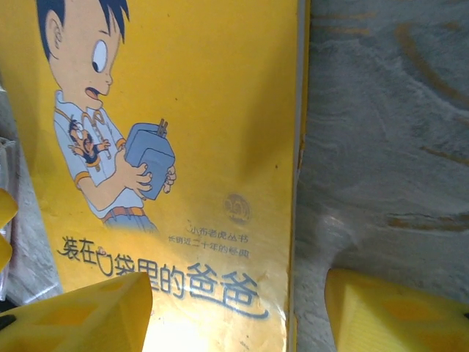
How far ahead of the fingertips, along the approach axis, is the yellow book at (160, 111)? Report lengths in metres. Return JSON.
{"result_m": 0.024}
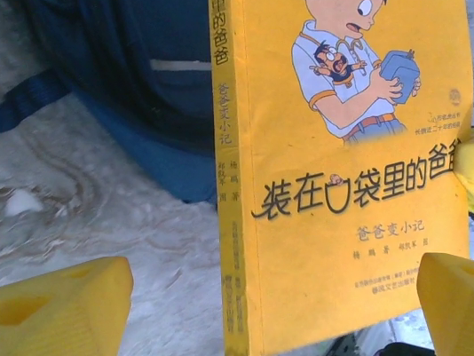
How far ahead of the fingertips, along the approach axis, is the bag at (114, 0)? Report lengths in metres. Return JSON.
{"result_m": 0.246}
